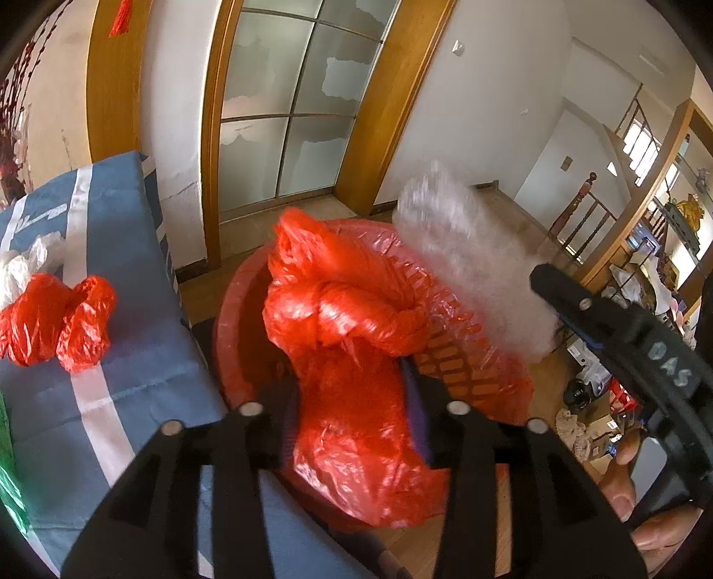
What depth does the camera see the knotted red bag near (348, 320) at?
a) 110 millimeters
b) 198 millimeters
a)
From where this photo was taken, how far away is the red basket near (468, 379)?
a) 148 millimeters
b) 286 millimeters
b)
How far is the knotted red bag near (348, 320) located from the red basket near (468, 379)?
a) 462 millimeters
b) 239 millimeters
b)
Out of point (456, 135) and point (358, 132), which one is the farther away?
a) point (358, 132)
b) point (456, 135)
b)
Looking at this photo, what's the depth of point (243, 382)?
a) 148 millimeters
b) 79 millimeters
a)
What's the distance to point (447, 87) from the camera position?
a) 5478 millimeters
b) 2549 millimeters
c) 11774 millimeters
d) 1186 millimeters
d)
